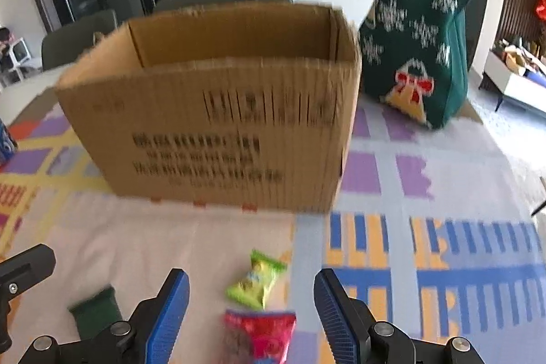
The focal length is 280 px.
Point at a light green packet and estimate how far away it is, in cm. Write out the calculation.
Position in the image: (257, 278)
Edges: (242, 305), (269, 257)
Apparent size = √((269 - 242)² + (305 - 257)²) = 55 px
Actual size ≈ 4.4 cm
Distance from the camera = focal length · actual size / apparent size = 280 · 4.4 / 55 = 22.4 cm
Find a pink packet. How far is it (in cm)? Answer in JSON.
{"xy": [253, 362], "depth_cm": 16.9}
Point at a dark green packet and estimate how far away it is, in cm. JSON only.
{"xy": [98, 308], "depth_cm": 20.5}
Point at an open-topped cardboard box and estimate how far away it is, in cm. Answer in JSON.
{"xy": [211, 139], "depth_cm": 19.7}
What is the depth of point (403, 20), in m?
0.242
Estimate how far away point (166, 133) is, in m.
0.198
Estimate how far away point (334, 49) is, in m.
0.236
